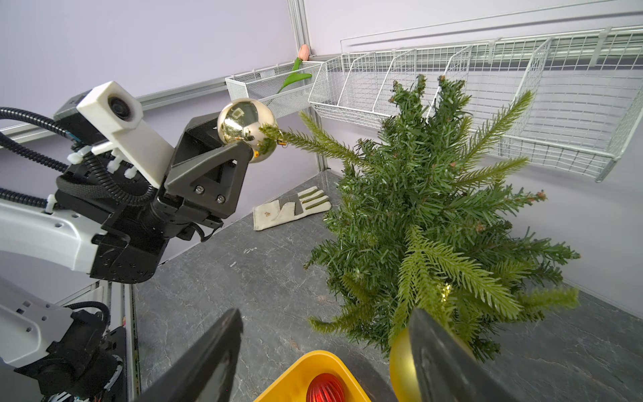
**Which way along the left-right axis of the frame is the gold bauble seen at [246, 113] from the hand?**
left

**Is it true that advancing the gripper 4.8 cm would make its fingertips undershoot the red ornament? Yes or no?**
yes

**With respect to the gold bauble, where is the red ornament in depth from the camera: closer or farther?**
farther

